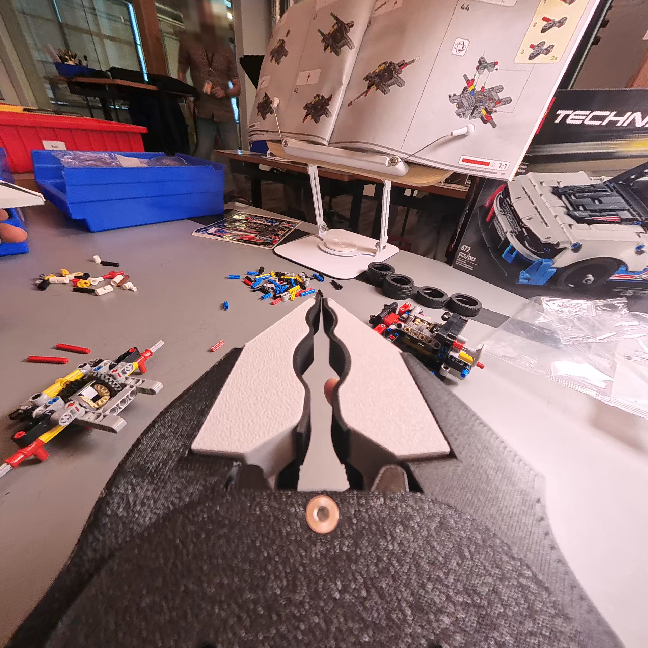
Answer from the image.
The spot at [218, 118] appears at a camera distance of 9.8 ft.
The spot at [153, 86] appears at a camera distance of 8.3 ft.
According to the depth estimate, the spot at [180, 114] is 9.9 ft from the camera.
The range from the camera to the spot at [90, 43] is 16.0 ft.
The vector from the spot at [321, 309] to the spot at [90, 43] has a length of 26.5 ft.
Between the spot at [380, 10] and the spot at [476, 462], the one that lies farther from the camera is the spot at [380, 10].
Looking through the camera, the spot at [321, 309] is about 0.4 ft away.
